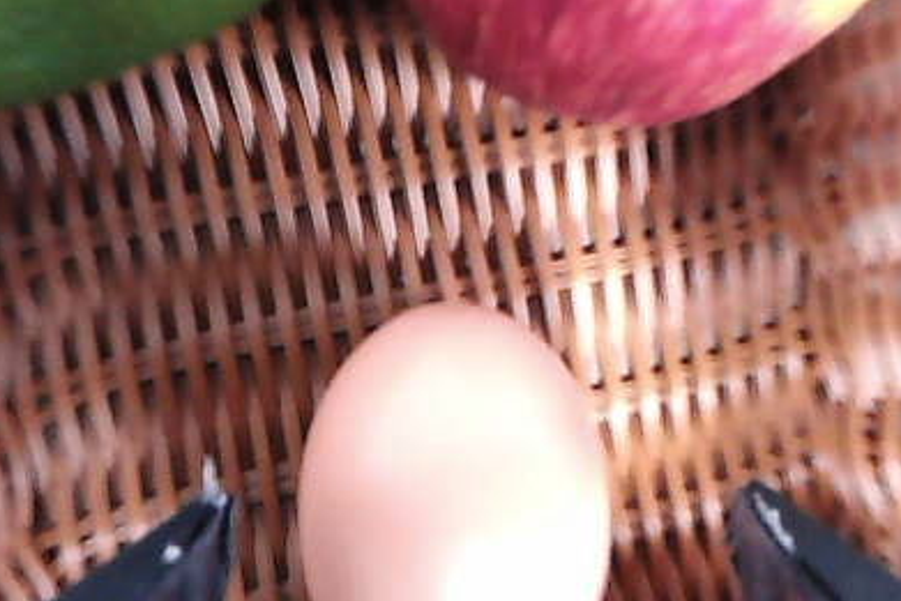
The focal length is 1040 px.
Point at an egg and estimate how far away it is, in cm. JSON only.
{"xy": [452, 489], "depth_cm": 13.4}
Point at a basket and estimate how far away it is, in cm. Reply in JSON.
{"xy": [892, 286], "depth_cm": 16.3}
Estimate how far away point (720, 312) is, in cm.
17.8
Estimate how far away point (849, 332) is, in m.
0.172
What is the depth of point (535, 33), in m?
0.119
